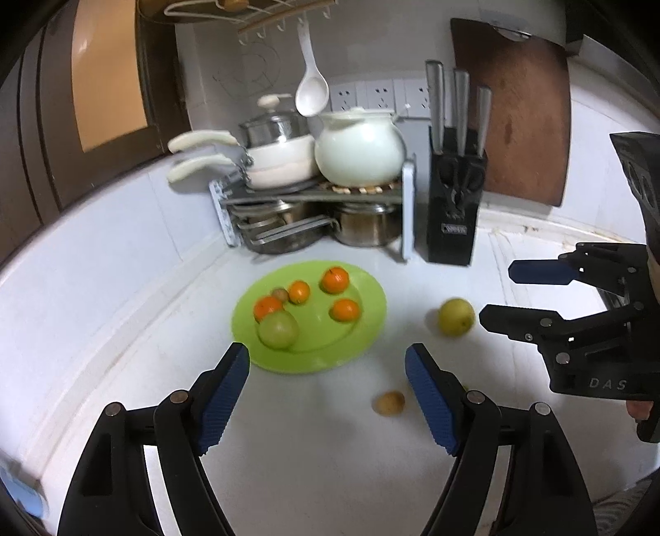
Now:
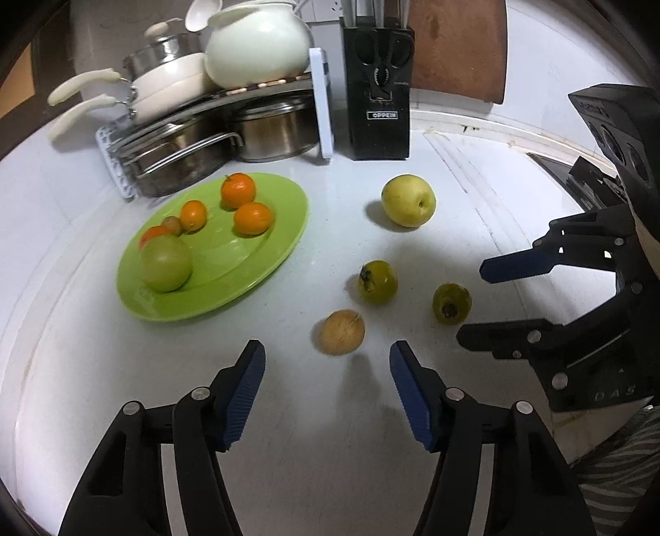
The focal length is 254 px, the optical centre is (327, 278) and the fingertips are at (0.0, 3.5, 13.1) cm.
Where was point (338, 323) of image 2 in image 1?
[390, 398]
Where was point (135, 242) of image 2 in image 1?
[248, 300]
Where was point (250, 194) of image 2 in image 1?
[344, 286]
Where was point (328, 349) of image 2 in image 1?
[381, 413]
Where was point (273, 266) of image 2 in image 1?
[356, 353]
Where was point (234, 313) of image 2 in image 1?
[323, 380]
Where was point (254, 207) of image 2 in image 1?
[348, 303]
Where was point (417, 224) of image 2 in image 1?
[458, 335]
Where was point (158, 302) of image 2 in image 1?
[267, 354]
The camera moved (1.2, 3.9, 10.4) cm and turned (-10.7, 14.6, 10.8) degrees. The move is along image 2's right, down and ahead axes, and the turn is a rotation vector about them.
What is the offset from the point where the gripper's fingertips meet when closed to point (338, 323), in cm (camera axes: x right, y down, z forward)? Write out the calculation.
Match in image 1: (390, 398)
Lens distortion: too large to triangulate
Depth ≈ 14.2 cm
Right of the camera = (x − centre x) × depth ÷ focal length = (338 − 327) × 14.2 ÷ 254 = 0.6 cm
Down from the camera = (y − centre y) × depth ÷ focal length = (323 − 278) × 14.2 ÷ 254 = 2.5 cm
From the fingertips = (right, down, depth) − fingertips = (0.6, 2.5, 14.2) − (0.0, 3.5, 13.1) = (0.6, -1.0, 1.1) cm
Between the fingers? maybe
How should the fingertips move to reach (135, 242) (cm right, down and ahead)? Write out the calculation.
Match in image 1: (248, 300)
Lens distortion: too large to triangulate
Depth ≈ 23.8 cm
Right of the camera ≈ -23.0 cm
Down from the camera ≈ -4.3 cm
From the fingertips = (right, down, depth) − fingertips = (-23.0, -4.3, 23.8) − (0.0, 3.5, 13.1) = (-23.0, -7.8, 10.7) cm
Between the fingers? no
